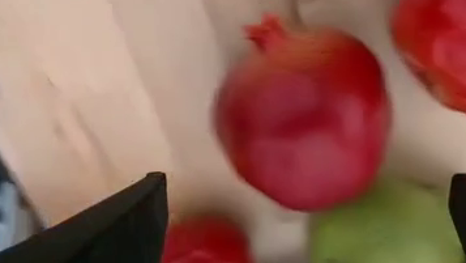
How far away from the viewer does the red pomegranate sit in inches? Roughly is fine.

6

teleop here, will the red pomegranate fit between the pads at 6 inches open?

Yes

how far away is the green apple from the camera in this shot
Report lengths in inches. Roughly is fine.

7

